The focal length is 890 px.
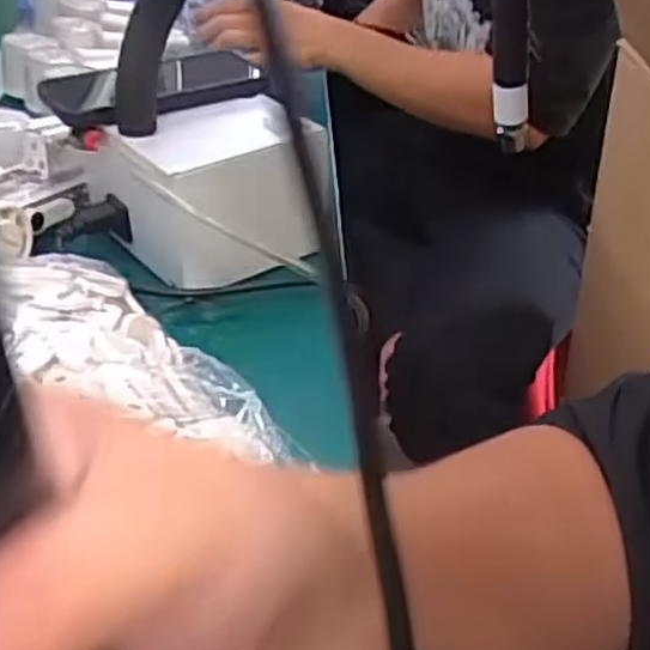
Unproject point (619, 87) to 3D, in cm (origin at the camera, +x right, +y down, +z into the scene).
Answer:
(25.3, -20.4, 73.8)

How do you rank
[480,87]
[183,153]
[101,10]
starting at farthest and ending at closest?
[101,10], [480,87], [183,153]

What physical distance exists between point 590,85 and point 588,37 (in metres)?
0.050

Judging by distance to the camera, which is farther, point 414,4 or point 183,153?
point 414,4

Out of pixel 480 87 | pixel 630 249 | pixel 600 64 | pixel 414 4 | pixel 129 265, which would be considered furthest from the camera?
pixel 414 4

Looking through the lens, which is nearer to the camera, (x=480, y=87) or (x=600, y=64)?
(x=600, y=64)

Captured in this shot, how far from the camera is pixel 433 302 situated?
3.066ft

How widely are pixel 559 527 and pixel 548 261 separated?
26.44 inches

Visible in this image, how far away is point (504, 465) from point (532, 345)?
0.624 m

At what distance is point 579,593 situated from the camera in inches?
12.37

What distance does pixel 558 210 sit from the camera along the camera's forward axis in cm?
101.2

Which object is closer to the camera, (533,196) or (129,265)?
(129,265)

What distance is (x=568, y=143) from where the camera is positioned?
961mm

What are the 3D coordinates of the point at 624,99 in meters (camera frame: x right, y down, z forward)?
(0.256, -0.193, 0.736)

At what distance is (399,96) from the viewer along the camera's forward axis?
941mm

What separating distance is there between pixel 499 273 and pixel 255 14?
1.223ft

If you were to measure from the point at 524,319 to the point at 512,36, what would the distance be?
12.57 inches

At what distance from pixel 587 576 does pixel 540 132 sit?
0.647 meters

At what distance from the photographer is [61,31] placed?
3.157 ft

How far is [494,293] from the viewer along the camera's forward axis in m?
0.945

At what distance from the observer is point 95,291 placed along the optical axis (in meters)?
0.569

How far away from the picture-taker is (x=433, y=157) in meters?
1.053

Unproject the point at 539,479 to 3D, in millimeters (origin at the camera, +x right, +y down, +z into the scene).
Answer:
(79, 57, 323)
